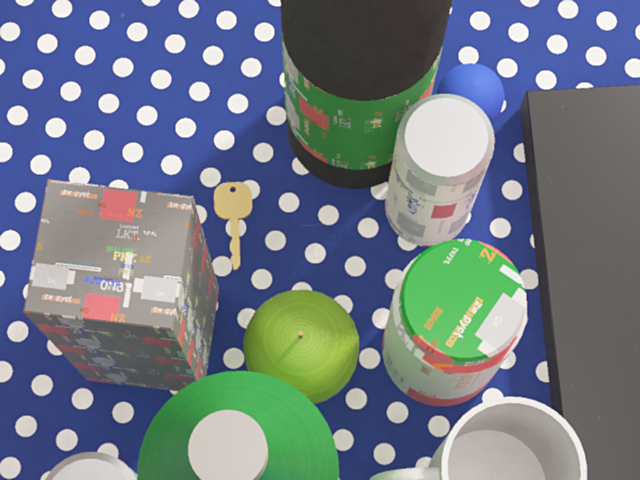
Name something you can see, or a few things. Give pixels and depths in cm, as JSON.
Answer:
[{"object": "key", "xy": [233, 211], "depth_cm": 87.2}, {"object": "box", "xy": [124, 284], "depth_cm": 66.1}]

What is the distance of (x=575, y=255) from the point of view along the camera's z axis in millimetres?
837

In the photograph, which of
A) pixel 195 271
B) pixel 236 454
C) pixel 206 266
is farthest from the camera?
pixel 206 266

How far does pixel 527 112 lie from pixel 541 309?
4.87 inches

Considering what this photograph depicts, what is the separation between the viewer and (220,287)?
863 mm

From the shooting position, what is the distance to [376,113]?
0.75m

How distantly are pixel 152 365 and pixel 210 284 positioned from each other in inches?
2.67

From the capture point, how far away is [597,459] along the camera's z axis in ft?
2.64

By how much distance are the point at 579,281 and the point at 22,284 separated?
34.4 cm

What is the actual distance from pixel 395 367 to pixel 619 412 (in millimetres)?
135

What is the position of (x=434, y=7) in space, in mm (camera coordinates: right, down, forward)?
(54, -110, 656)

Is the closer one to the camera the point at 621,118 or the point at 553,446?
the point at 553,446

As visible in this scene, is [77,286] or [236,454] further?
[77,286]

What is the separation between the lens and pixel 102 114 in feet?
2.93

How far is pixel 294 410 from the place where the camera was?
1.938 ft

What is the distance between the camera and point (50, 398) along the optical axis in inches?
33.21

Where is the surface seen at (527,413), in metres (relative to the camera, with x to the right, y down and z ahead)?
(0.113, 0.095, 0.754)

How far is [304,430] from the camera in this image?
58.5cm
